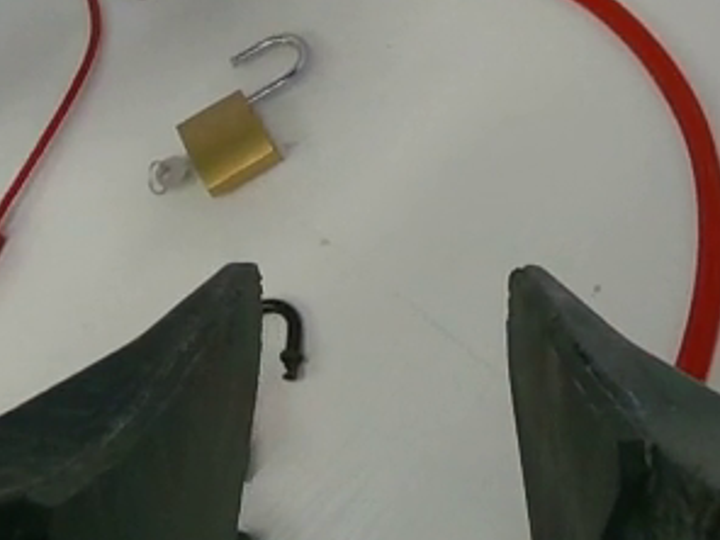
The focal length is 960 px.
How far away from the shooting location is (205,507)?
0.11 metres

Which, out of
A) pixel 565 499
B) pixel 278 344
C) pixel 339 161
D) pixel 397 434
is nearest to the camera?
pixel 565 499

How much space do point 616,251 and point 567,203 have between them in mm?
33

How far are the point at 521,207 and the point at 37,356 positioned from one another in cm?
24.4

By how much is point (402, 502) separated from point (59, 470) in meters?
0.33

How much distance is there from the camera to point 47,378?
46.7 centimetres

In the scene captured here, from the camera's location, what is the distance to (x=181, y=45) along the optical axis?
1.759 ft

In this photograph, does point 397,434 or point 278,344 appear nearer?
point 397,434

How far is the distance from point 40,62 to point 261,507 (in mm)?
306

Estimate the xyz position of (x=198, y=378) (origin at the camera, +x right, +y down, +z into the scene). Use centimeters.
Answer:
(-1.7, 1.1, 10.1)

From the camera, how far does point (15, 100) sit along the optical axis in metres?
0.55

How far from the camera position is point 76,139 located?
0.53 metres

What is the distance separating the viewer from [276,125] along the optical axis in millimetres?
494

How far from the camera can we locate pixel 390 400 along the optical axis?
1.360 feet

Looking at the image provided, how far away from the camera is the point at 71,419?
0.09 m

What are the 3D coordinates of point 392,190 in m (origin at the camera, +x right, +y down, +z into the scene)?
(0.016, -0.039, 0.458)

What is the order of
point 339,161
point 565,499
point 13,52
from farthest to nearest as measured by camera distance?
point 13,52 → point 339,161 → point 565,499

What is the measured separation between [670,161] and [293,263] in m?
0.18

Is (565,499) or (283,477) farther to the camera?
(283,477)

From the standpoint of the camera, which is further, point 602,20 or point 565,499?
point 602,20

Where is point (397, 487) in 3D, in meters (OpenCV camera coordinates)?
(0.016, 0.088, 0.398)

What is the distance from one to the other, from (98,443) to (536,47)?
16.70 inches

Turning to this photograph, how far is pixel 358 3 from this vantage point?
51.5cm
